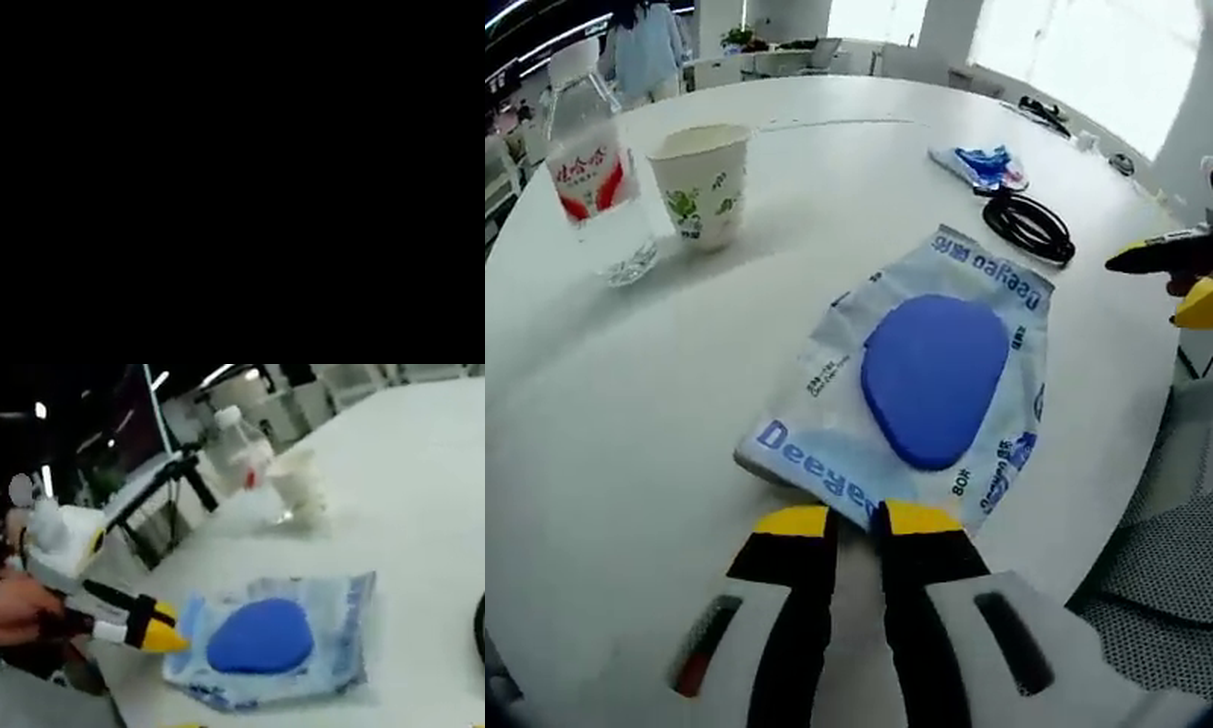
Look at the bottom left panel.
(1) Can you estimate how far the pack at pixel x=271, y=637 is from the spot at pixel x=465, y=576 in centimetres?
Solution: 16.5 centimetres
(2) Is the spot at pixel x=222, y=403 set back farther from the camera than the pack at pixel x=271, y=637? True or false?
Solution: true
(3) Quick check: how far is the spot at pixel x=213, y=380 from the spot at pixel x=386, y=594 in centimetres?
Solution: 493.8 centimetres
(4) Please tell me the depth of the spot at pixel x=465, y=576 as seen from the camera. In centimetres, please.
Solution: 19.0 centimetres
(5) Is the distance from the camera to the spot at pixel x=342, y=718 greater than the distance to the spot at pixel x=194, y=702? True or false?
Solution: false
